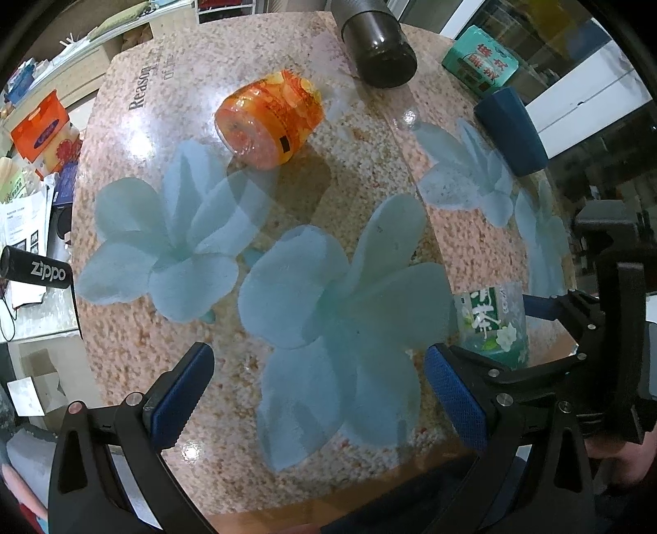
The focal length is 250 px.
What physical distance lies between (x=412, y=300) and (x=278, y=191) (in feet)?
0.453

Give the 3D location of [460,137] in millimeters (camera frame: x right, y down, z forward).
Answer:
(167, -165, 241)

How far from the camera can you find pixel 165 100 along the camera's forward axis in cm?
17.5

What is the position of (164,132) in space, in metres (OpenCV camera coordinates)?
(-0.147, -0.130, 0.172)

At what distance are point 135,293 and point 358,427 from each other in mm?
205

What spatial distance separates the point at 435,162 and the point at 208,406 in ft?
0.987

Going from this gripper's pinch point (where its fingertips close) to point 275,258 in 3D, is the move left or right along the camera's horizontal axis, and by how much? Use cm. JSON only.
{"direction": "left", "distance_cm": 3.4}

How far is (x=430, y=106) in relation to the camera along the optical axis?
0.784ft

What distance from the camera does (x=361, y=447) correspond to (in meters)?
0.173

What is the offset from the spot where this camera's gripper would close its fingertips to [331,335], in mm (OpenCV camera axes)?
(6, 11, 50)

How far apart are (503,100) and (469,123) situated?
65mm

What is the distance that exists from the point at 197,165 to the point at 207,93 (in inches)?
3.61

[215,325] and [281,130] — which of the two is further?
[215,325]

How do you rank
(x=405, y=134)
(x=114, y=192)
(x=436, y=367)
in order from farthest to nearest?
(x=405, y=134) → (x=114, y=192) → (x=436, y=367)

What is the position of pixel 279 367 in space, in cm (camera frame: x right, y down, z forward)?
(-3.1, 6.7, 17.0)

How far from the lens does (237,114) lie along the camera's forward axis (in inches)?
4.95

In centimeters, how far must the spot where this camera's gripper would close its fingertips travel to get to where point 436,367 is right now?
6.0

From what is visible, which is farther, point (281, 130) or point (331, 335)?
point (331, 335)

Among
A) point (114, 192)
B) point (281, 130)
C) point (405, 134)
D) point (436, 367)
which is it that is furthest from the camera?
point (405, 134)

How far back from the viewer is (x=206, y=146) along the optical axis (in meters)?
0.179

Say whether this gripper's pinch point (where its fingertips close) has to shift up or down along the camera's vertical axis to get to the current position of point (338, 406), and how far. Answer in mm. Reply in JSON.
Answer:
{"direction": "down", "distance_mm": 67}

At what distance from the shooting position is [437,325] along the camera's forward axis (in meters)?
0.200

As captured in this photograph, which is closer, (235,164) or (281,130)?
(281,130)

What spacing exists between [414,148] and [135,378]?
325 mm

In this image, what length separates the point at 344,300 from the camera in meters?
0.186

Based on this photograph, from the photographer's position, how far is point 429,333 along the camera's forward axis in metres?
0.197

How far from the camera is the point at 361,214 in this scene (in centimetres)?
19.8
